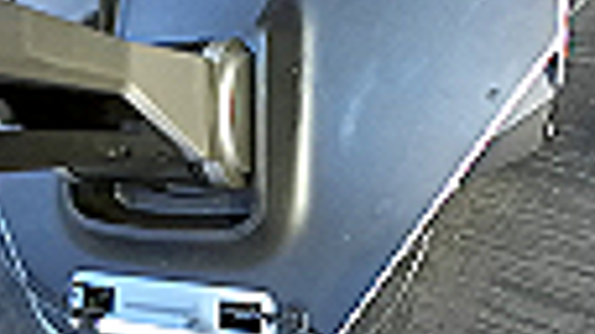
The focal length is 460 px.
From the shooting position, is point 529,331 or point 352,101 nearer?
point 352,101

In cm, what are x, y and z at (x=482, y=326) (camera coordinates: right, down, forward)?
(26.5, 23.1, 68.0)

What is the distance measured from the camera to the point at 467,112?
1.289 ft

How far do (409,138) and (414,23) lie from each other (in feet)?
0.32

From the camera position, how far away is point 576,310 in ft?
2.13

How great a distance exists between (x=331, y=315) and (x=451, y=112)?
0.20 metres

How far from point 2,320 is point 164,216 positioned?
741mm

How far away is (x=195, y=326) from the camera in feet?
1.37

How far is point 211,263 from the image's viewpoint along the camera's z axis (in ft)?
1.41

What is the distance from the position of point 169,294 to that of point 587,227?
537 millimetres

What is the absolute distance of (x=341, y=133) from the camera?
412 mm

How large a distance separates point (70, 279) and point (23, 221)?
87 mm

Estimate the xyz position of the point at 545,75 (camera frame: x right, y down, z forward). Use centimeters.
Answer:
(19.4, -7.1, 38.8)

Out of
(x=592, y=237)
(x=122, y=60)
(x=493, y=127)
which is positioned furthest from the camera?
(x=592, y=237)

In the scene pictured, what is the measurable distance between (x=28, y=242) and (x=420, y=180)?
420 millimetres

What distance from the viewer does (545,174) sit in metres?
0.64

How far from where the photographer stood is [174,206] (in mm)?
474

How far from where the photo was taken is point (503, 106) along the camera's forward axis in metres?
0.39

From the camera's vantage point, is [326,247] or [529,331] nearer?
[326,247]

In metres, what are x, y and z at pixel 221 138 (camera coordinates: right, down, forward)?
(-0.060, -0.023, 0.356)

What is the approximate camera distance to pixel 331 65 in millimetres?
418

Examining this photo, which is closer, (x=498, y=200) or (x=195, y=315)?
(x=195, y=315)

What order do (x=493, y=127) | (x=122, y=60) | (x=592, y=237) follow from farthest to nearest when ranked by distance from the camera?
(x=592, y=237), (x=493, y=127), (x=122, y=60)
